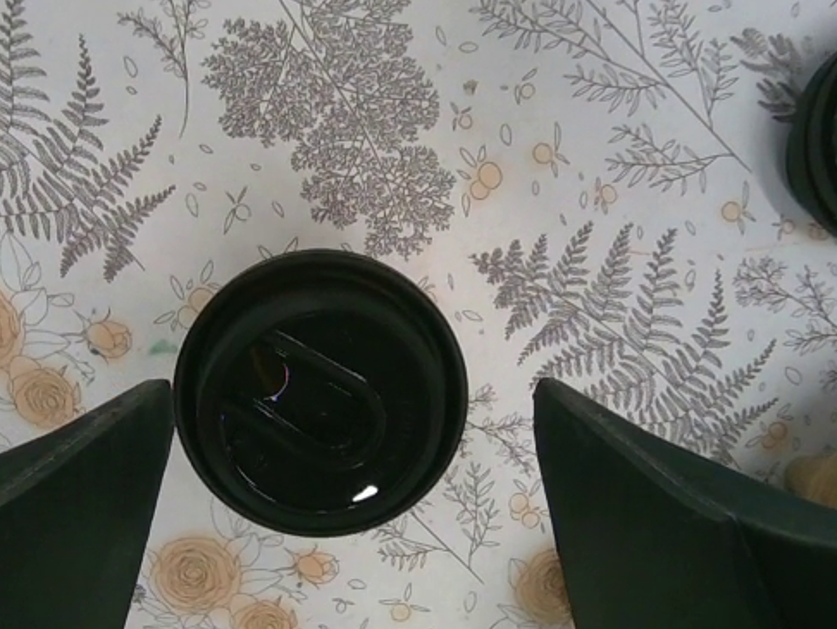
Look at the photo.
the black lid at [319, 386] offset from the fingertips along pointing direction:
2.6 centimetres
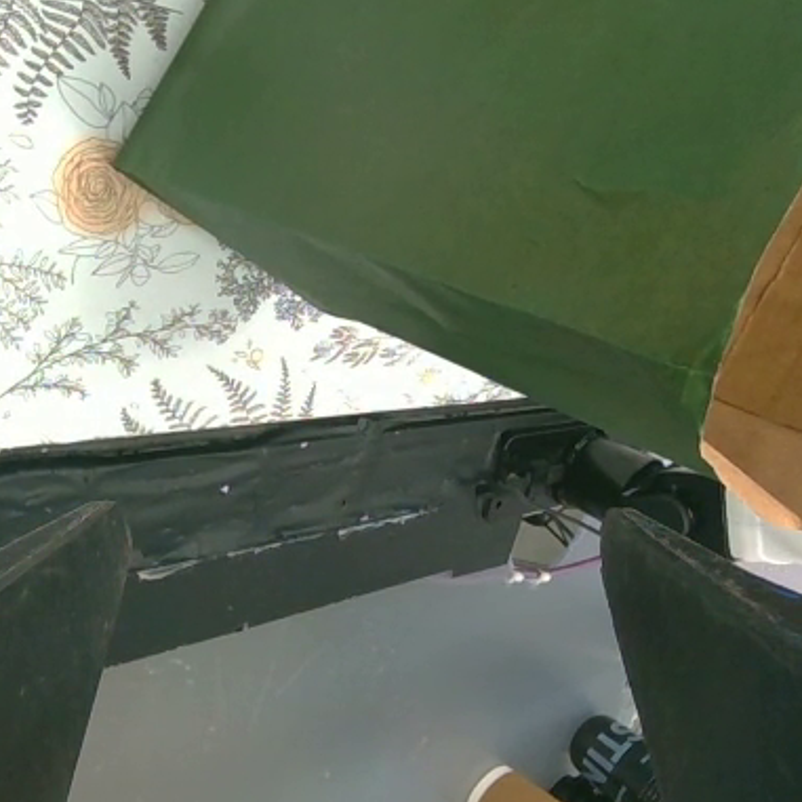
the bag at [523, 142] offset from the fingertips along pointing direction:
9.0 centimetres
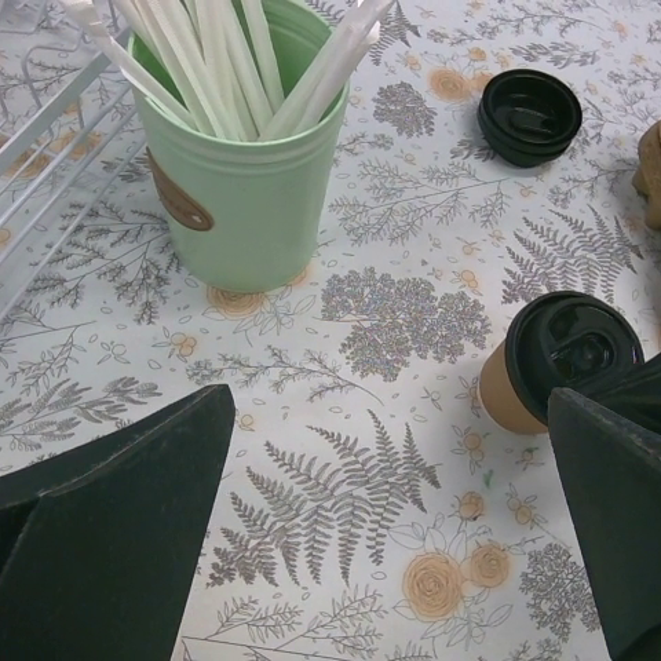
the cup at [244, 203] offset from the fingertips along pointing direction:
15.4 centimetres
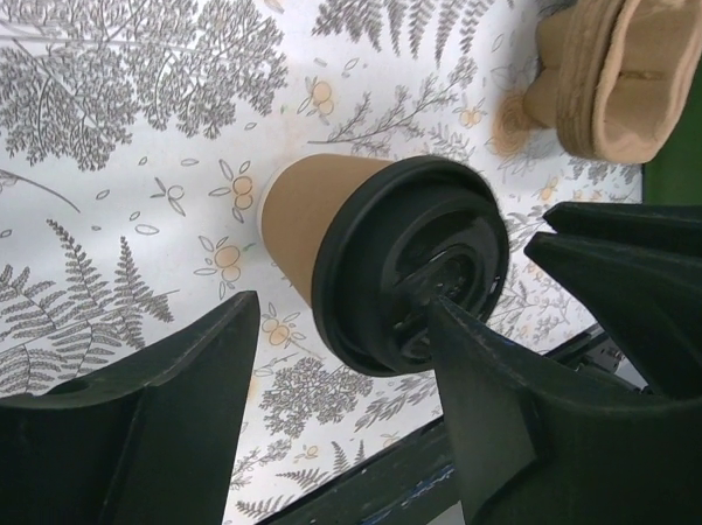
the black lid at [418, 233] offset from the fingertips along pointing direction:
1.9 centimetres
